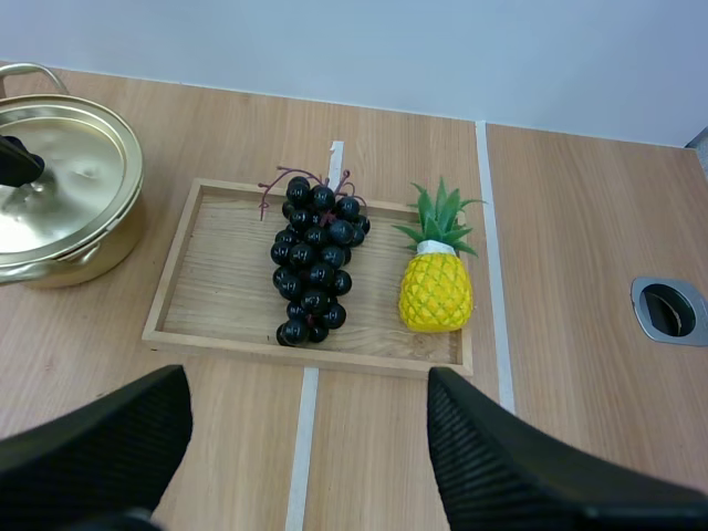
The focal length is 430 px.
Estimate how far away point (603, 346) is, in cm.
38.9
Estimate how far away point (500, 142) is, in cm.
49.3
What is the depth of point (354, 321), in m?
0.37
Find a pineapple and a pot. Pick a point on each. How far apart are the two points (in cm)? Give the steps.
Pineapple: pixel (436, 303), depth ≈ 32.4 cm
Pot: pixel (72, 212), depth ≈ 31.8 cm
Gap in the image plane ≈ 28.1 cm
Depth gap = 32.4 - 31.8 = 0.6 cm
Straight-line distance = sqrt(gap in the image plane^2 + depth gap^2) = sqrt(28.1^2 + 0.6^2) = 28.1 cm
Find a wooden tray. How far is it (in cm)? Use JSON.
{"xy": [217, 304], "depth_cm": 36.2}
